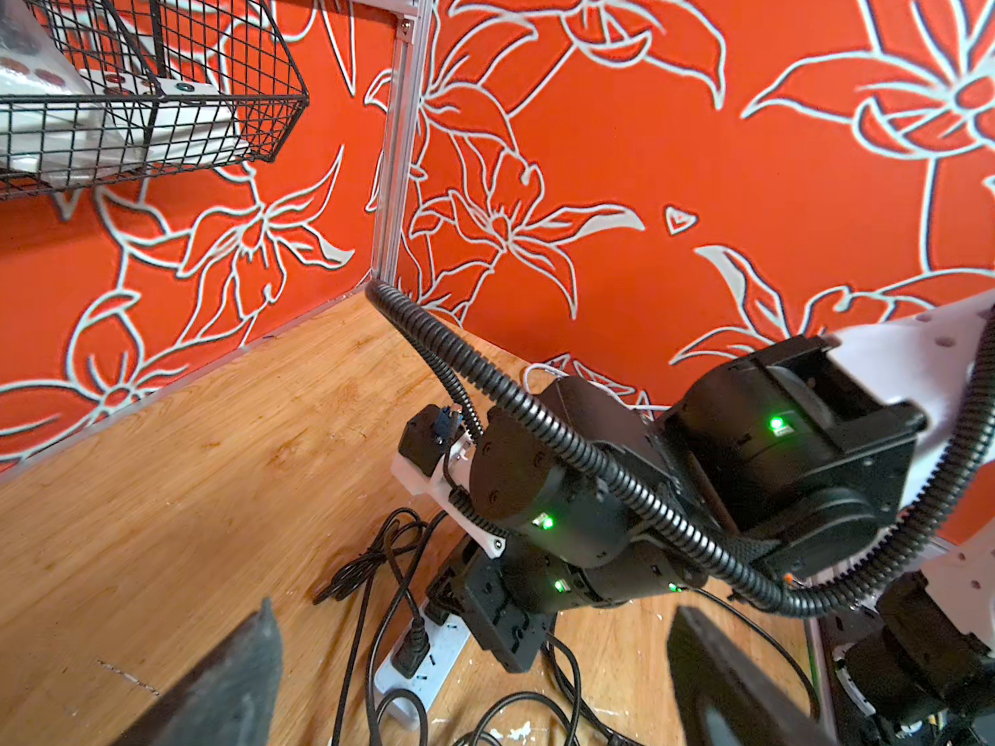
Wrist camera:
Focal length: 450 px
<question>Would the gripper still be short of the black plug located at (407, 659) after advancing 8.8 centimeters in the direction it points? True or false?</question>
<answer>true</answer>
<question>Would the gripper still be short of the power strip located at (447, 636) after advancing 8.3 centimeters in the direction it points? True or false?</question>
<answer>true</answer>
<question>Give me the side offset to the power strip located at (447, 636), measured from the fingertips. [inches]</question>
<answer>left by 0.7 inches</answer>
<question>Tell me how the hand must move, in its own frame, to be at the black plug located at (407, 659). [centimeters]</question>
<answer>left by 4.7 centimeters; down by 23.7 centimeters; forward by 14.6 centimeters</answer>
